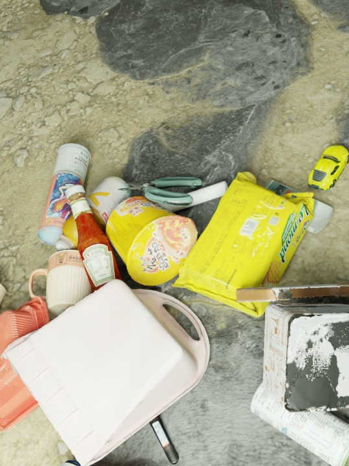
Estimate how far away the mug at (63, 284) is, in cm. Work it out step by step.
Opposite edges: (31, 297), (82, 262)
Actual span across the line of sight ~ 10.9 cm
Apparent span = sqrt((82 - 31)**2 + (297 - 262)**2) = 62 px
Focal length ~ 590 px
Distance from the camera = focal length * actual span / apparent span = 590 * 10.9 / 62 = 103.7 cm
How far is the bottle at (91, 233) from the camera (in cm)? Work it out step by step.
Opposite edges: (72, 185), (106, 282)
Actual span across the line of sight ~ 17.8 cm
Apparent span = sqrt((106 - 72)**2 + (282 - 185)**2) = 103 px
Distance from the camera = focal length * actual span / apparent span = 590 * 17.8 / 103 = 102.0 cm
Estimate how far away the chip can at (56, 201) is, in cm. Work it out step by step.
Opposite edges: (76, 143), (51, 245)
Actual span across the line of sight ~ 21.1 cm
Apparent span = sqrt((76 - 51)**2 + (245 - 143)**2) = 105 px
Distance from the camera = focal length * actual span / apparent span = 590 * 21.1 / 105 = 118.6 cm
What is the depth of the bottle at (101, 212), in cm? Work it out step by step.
Opposite edges: (121, 178), (58, 248)
Actual span across the line of sight ~ 17.7 cm
Apparent span = sqrt((121 - 58)**2 + (248 - 178)**2) = 94 px
Distance from the camera = focal length * actual span / apparent span = 590 * 17.7 / 94 = 111.1 cm
